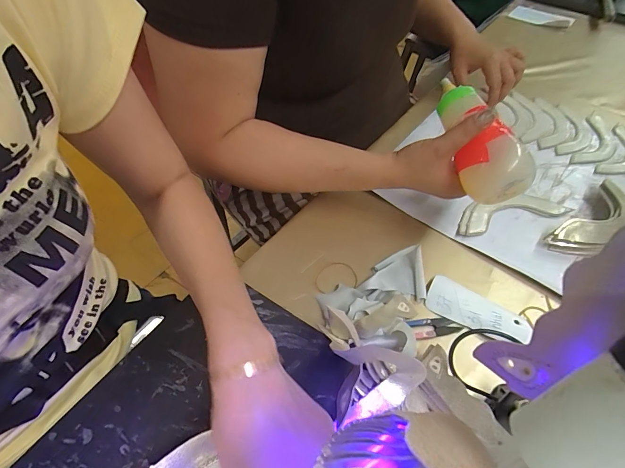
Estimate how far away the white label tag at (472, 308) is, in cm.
35.9
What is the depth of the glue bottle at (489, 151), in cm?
35.8
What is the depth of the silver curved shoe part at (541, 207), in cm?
45.7
